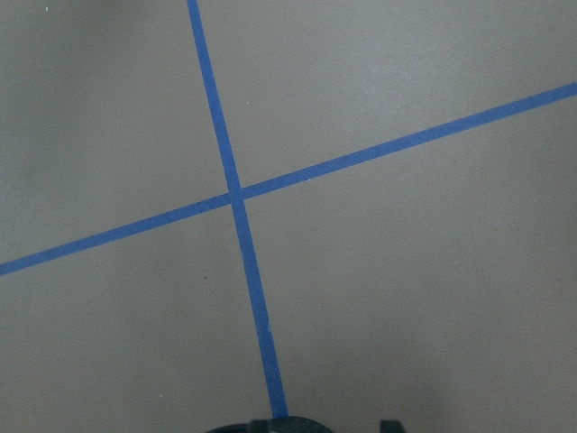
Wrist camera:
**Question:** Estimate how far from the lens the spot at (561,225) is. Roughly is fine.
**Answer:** 27 centimetres.

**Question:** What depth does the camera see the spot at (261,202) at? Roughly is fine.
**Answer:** 32 centimetres.

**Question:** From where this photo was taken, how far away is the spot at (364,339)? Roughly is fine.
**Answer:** 27 centimetres.

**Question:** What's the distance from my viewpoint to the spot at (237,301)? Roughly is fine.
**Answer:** 29 centimetres.

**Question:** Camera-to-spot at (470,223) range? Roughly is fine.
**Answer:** 28 centimetres.

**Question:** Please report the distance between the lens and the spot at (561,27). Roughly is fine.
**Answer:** 32 centimetres.

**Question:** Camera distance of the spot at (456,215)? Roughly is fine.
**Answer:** 28 centimetres.

